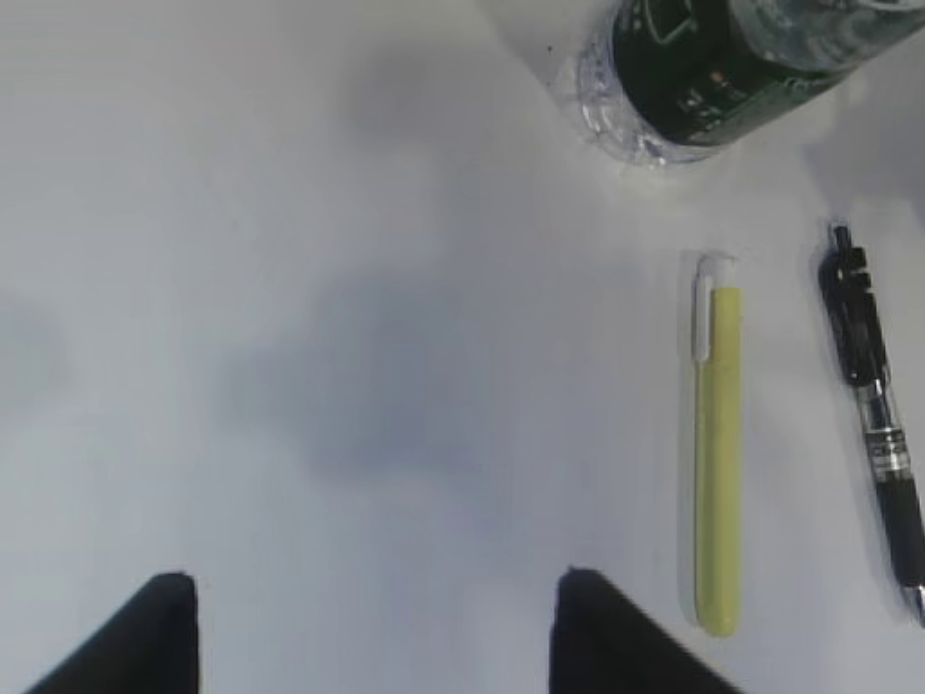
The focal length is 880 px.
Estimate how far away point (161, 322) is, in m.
0.267
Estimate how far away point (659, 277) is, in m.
0.311
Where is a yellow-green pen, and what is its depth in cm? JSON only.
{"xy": [717, 315], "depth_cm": 30.5}
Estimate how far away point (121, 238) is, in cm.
26.7
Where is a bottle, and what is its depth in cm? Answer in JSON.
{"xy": [673, 80], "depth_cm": 26.4}
